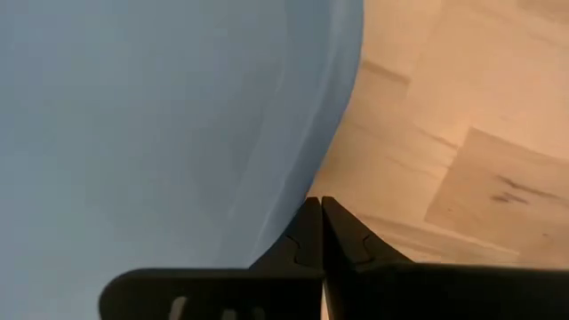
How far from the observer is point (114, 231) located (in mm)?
131

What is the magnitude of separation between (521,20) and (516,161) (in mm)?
57

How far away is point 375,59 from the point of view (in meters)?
0.110

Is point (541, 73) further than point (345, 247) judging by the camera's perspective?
Yes

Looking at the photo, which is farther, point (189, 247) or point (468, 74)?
point (189, 247)

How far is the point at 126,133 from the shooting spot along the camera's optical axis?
118 millimetres

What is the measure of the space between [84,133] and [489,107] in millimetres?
167

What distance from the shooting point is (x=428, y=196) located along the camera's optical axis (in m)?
0.128

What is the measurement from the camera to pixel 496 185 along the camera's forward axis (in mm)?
127

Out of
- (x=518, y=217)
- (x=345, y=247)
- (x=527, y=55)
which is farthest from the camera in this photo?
(x=518, y=217)

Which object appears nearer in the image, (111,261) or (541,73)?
(541,73)

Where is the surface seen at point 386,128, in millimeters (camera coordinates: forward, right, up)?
(118, 42, 14)

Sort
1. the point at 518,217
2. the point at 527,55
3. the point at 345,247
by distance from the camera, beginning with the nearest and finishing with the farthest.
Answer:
the point at 345,247
the point at 527,55
the point at 518,217

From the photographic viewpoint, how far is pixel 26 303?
13.8cm

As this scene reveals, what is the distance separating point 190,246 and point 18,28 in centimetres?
10.6

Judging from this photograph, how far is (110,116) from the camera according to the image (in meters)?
0.116

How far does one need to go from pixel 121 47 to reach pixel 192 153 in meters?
0.048

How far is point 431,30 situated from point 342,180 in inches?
2.65

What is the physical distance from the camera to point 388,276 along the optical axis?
0.161 feet

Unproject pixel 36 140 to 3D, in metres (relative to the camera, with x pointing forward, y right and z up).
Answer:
(0.117, -0.102, 0.008)

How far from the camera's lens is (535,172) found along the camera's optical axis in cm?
12.6

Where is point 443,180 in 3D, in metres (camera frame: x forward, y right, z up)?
(0.126, 0.069, -0.008)

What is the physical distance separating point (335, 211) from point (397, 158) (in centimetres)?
4.8
